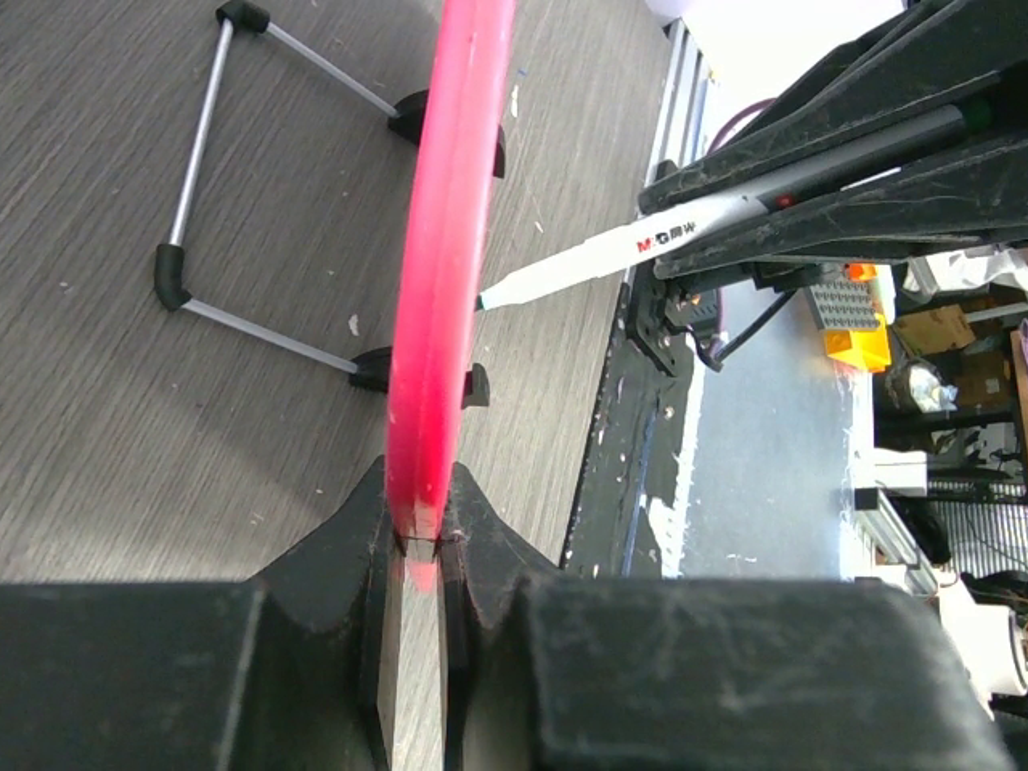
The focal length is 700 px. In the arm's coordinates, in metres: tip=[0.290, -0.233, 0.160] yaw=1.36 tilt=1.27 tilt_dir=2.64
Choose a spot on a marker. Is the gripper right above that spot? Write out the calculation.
Marker: pixel (686, 224)
Where the gripper would land: (152, 523)
Error right in the image ≈ 0.048 m
Error up in the image ≈ 0.059 m
Image right, in the arm's axes = (cos(yaw), sin(yaw)) = (cos(1.36), sin(1.36)) = (0.209, 0.978)
Image up, in the arm's axes = (-sin(yaw), cos(yaw)) = (-0.978, 0.209)
Move = error right * image right + error up * image up = 0.048 * (0.209, 0.978) + 0.059 * (-0.978, 0.209) = (-0.048, 0.059) m
Target = tip + move = (0.290, -0.233) + (-0.048, 0.059) = (0.242, -0.174) m
Distance to move = sqrt((-0.048)^2 + 0.059^2) = 0.076 m
Lined up (within 0.02 m)? 0.076 >= 0.02, so no
